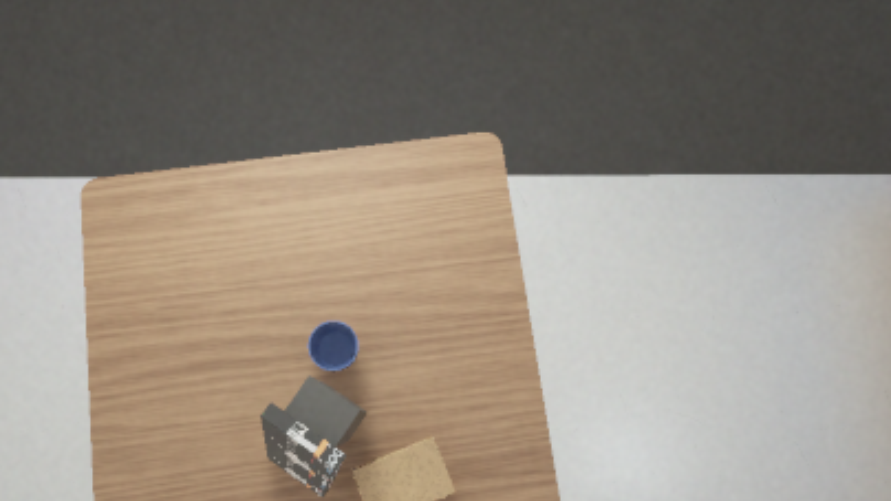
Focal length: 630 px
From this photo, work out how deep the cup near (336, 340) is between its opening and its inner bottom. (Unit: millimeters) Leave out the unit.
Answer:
30
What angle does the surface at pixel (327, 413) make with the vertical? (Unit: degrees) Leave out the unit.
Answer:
90
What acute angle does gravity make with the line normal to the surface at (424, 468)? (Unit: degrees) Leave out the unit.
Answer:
0
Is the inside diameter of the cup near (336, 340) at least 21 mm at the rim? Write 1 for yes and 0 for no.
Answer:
1
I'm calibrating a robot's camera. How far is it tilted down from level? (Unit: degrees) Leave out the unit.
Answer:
74
